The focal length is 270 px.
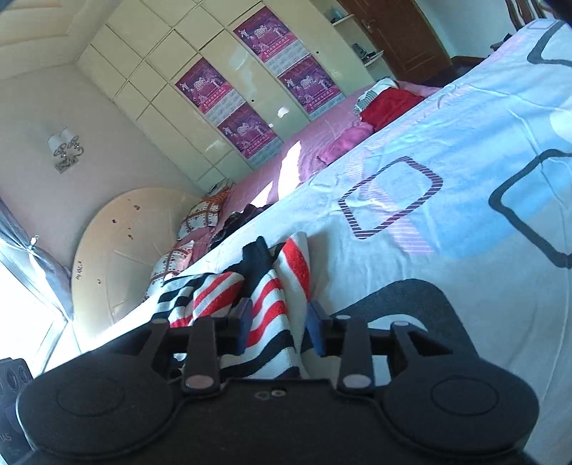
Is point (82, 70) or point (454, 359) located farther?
point (82, 70)

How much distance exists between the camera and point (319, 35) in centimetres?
181.6

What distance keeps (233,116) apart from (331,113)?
1.049 meters

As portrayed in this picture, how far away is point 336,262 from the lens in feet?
0.863

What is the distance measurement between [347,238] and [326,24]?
245.8cm

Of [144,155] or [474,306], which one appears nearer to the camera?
[474,306]

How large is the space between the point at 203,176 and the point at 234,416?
2.831m

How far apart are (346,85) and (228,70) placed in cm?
108.0

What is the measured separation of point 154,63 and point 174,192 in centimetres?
132.4

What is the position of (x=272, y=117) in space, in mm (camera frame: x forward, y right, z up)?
(2312, -70, 1190)

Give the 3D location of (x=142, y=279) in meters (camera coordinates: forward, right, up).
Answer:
(1.556, -0.889, -0.230)

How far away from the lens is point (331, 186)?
37.6 centimetres

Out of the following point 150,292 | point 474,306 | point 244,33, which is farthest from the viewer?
point 244,33

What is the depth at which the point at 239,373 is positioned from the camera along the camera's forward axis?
0.738 feet

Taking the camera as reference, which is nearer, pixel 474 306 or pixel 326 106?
pixel 474 306

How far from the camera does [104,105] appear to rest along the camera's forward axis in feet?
6.484

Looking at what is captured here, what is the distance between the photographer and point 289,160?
1540 mm

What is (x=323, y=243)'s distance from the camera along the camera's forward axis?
302 millimetres

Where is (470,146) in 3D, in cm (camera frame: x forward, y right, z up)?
(21.5, 20.0, 10.3)

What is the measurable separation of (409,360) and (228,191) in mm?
2157

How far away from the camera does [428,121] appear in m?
0.303

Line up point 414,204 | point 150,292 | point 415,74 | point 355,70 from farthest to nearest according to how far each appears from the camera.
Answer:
point 415,74 → point 355,70 → point 150,292 → point 414,204

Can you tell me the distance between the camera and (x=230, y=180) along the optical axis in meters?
2.654
